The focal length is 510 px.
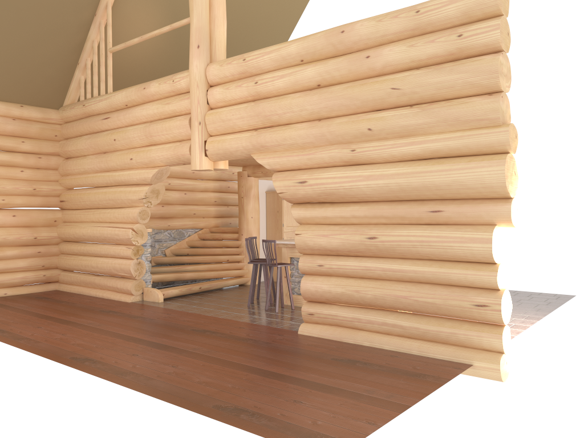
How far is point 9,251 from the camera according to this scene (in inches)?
453

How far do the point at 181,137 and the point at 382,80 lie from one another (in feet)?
14.1

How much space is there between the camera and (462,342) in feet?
19.9

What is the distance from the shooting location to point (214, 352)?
21.6 feet

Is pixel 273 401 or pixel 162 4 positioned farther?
pixel 162 4

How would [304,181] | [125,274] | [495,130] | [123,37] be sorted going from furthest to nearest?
1. [123,37]
2. [125,274]
3. [304,181]
4. [495,130]

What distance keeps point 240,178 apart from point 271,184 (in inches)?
44.8

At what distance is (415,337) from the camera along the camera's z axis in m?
6.49

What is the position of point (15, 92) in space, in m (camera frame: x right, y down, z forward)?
(-6.25, -2.87, 11.44)

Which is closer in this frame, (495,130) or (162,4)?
(495,130)

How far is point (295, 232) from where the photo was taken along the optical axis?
764 centimetres

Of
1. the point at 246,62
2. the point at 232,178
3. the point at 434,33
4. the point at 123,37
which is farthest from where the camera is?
the point at 232,178

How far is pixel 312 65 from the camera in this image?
24.8 ft

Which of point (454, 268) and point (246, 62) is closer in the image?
point (454, 268)

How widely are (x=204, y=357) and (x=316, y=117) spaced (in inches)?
148

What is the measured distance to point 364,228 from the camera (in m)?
6.95

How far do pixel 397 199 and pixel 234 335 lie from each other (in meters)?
3.08

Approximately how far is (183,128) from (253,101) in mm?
1616

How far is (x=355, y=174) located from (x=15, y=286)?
891 centimetres

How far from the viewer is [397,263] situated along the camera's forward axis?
6.64 metres

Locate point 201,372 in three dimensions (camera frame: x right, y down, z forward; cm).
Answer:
(-103, 174, 574)

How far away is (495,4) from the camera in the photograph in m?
5.86

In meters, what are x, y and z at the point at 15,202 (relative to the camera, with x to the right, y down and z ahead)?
(-6.35, -0.37, 11.63)
